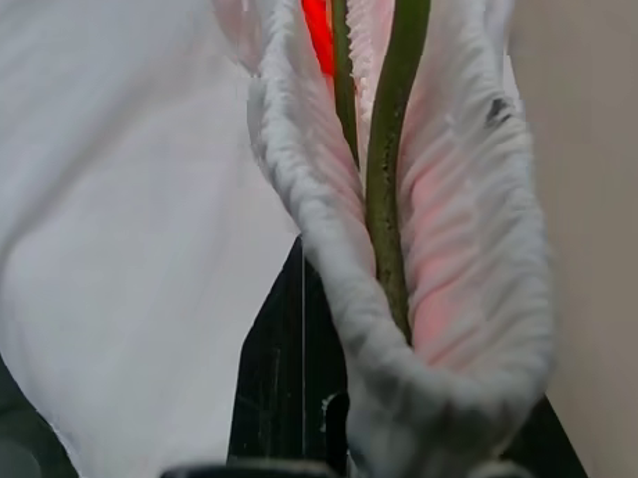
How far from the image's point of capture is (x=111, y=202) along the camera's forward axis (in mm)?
208

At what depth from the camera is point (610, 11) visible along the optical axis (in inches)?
8.59

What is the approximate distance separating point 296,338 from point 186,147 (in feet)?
0.499

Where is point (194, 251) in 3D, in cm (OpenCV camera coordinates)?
(-4.5, 0.4, 20.1)

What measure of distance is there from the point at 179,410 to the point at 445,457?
13.8 centimetres

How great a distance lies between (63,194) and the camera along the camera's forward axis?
8.18 inches

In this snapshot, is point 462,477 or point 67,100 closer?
point 462,477

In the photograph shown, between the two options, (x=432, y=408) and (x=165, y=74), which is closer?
(x=432, y=408)

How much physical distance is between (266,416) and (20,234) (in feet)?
0.576

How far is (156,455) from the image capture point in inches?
7.50

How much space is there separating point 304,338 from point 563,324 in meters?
0.157

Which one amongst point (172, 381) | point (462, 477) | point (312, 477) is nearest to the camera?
point (312, 477)

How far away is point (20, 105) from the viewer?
0.710ft

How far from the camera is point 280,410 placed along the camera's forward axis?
6.6 cm

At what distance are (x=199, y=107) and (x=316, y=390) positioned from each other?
6.55 inches

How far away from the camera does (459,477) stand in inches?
2.86

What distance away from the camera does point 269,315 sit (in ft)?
0.246

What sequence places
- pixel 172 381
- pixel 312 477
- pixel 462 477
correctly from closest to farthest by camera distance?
1. pixel 312 477
2. pixel 462 477
3. pixel 172 381

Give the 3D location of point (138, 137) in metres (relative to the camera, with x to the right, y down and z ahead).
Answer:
(-0.070, -0.040, 0.212)

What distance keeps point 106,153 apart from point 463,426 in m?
0.182

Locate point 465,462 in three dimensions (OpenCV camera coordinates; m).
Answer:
(0.019, 0.028, 0.072)

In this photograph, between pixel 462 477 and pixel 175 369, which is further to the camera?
pixel 175 369

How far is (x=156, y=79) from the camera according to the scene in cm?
21.6
